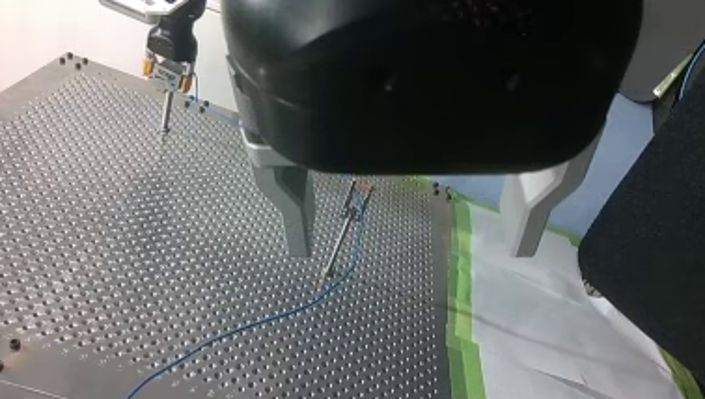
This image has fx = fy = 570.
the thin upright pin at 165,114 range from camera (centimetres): 101.0
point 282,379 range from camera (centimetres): 67.2
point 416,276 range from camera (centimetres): 92.2
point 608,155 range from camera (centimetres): 142.6
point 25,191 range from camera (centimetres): 79.3
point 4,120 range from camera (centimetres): 90.3
